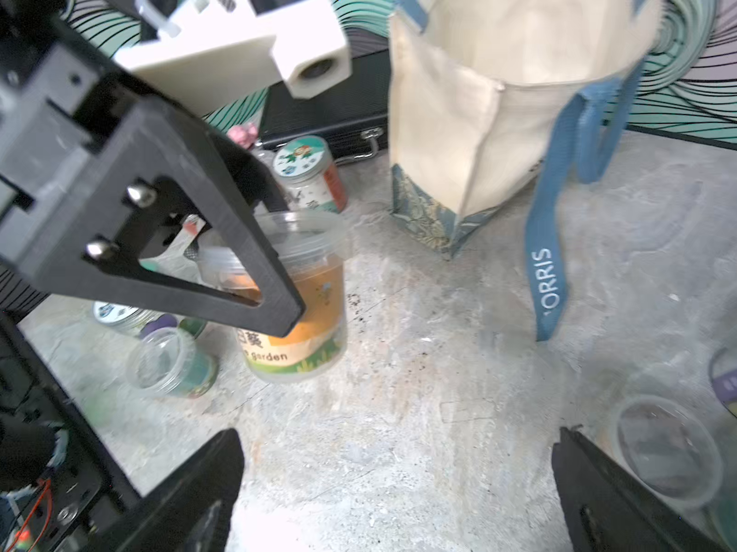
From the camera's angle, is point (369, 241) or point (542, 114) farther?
point (369, 241)

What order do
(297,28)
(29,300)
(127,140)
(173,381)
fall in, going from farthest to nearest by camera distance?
(29,300) > (173,381) > (297,28) > (127,140)

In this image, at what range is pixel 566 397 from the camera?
29.4cm

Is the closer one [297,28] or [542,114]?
[297,28]

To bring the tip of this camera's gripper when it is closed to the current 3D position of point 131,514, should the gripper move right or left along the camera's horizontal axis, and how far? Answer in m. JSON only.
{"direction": "left", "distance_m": 0.058}

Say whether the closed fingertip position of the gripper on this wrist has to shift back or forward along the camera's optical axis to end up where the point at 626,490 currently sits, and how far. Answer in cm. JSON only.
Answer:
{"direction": "back", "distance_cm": 3.4}

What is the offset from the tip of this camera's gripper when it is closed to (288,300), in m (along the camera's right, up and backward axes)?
(-0.040, 0.041, -0.028)

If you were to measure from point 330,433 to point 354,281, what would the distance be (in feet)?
0.565

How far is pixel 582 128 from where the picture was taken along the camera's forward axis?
23.6cm

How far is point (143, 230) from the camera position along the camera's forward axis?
4.83 inches

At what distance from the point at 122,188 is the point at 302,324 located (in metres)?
0.076

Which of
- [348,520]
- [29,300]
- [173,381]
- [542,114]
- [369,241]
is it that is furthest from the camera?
[29,300]

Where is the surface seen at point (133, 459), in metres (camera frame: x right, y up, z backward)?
(-0.260, -0.191, -0.376)

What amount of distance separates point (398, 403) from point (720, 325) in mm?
344

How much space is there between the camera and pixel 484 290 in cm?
37.1

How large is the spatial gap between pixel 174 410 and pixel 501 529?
0.373 meters

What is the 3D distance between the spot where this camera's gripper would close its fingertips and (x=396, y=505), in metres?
0.245

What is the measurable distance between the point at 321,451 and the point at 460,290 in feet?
0.750

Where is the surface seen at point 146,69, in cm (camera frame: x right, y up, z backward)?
(-8.2, 7.2, -12.4)

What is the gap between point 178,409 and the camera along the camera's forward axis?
39.4cm

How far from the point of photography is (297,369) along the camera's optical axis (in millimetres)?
148

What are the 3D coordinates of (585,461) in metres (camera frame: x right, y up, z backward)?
(0.054, -0.043, -0.073)

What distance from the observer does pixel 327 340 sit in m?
0.151

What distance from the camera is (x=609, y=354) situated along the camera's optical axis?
30.2cm

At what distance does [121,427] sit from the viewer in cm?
40.1

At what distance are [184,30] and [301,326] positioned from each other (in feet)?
0.397

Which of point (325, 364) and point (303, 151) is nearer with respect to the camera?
point (325, 364)
